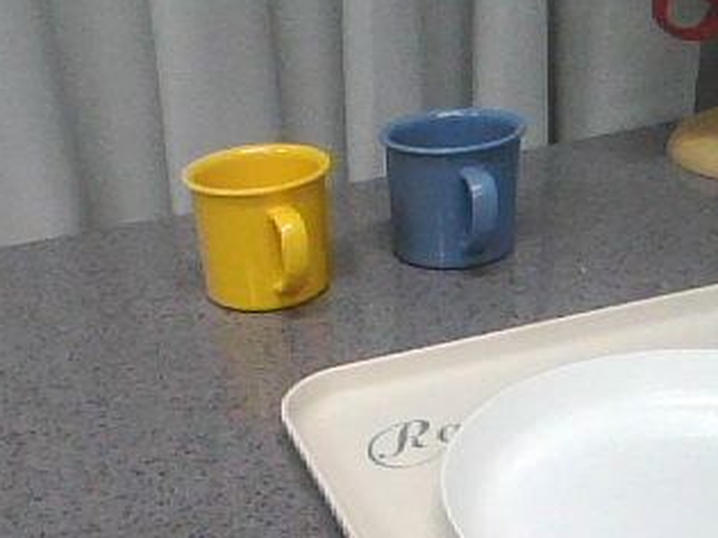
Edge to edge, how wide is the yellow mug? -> approximately 68 millimetres
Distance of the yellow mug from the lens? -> approximately 565 millimetres
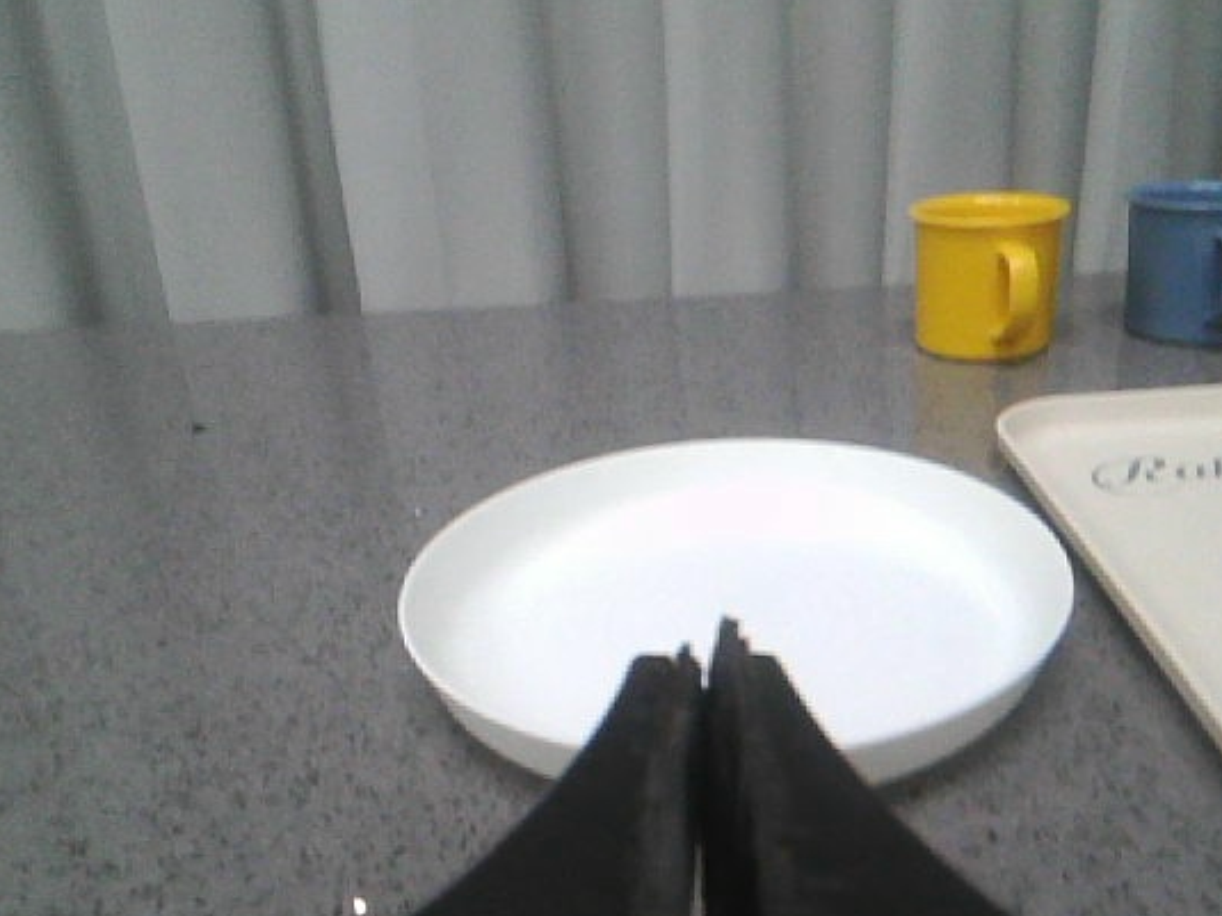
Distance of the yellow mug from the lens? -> approximately 538 millimetres
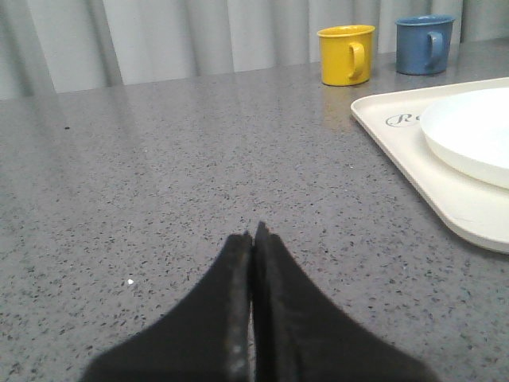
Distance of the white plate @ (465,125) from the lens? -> approximately 363 millimetres
